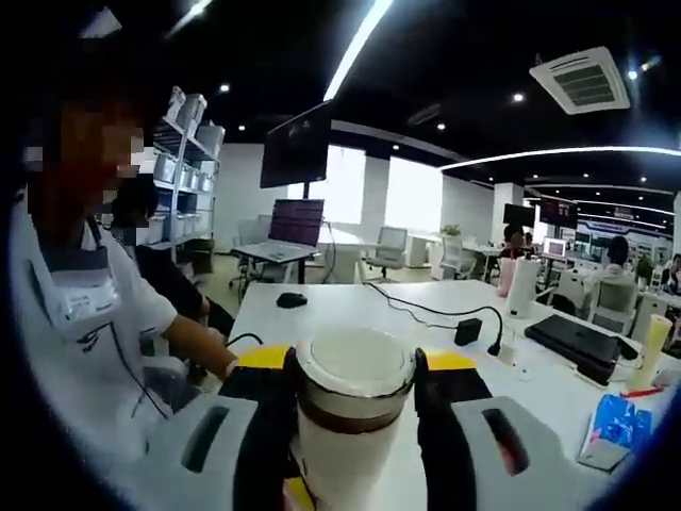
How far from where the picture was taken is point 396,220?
520.3 centimetres

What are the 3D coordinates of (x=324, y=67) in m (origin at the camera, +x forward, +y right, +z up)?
(2.126, -0.354, 2.265)

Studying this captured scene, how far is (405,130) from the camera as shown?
12.543ft

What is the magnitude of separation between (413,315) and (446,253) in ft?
9.881

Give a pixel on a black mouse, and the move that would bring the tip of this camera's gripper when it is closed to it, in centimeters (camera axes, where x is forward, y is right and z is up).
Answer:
[291,300], offset (53.4, -20.0, -10.6)

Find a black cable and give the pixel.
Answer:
[431,312]

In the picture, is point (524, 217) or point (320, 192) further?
point (320, 192)

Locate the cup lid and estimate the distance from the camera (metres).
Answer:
[354, 375], 0.083 metres

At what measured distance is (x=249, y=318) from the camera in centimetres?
53.9

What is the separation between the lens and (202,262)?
2.589 m

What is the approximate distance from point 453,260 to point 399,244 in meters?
0.903

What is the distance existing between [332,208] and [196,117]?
325.2 centimetres

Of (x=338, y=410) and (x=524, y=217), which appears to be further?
(x=524, y=217)

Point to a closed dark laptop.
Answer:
(575,339)

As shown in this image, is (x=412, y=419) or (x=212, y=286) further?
(x=212, y=286)

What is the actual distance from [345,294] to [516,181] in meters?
6.496

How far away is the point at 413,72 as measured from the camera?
6.870 feet

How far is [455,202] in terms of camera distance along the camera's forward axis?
546.7 cm

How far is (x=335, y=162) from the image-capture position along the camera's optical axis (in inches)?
180.42

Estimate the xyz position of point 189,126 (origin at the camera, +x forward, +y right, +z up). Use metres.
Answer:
(1.601, -1.670, 1.258)

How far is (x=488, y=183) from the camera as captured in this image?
558.4cm
